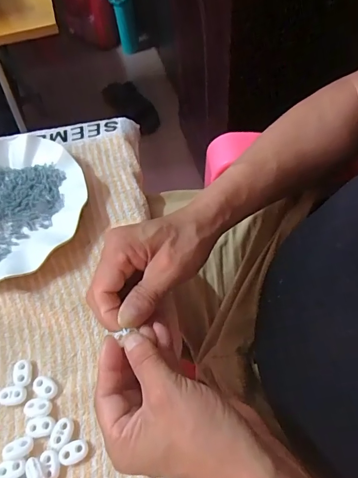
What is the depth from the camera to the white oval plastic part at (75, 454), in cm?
29.1
